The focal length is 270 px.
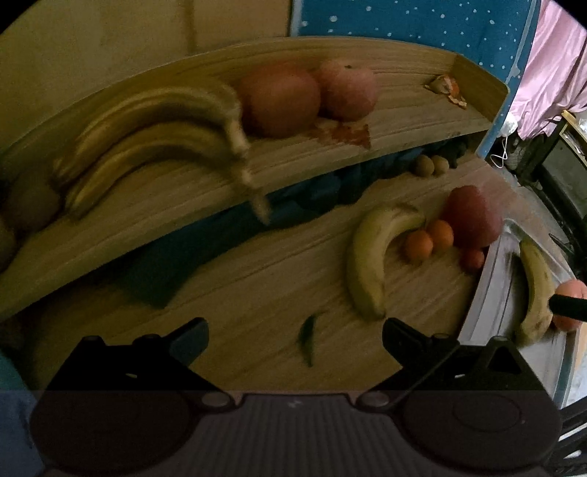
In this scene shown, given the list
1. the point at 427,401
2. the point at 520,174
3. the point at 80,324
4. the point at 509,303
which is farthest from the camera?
the point at 520,174

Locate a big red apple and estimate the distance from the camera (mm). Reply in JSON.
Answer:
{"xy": [473, 217], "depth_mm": 222}

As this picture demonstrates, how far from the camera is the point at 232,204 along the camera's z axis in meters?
0.186

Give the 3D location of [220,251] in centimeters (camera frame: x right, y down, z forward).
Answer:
(-6.3, -0.2, 22.4)

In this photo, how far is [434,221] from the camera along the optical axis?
0.237 m

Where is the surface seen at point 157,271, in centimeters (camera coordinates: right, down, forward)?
(-10.1, 1.2, 18.2)

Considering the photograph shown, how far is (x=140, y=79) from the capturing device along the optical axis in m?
0.150

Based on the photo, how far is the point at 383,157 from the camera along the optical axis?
24.9 cm

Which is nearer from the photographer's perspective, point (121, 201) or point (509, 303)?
point (121, 201)

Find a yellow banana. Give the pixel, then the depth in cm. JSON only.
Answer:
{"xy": [371, 261], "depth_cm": 20.9}

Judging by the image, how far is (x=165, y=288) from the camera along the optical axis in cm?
19.4

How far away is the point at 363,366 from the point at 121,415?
0.595 feet

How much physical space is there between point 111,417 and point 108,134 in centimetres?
17.6

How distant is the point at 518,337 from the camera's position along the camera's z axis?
0.197 m

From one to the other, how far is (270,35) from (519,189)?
6.916ft

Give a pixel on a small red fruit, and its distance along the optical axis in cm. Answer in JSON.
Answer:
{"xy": [473, 259], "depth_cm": 23.1}

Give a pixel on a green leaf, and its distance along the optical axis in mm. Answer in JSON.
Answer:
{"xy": [308, 338], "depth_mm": 203}

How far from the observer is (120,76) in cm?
15.5

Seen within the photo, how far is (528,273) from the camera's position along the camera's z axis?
0.230m

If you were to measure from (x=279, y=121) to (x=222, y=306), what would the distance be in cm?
15.2
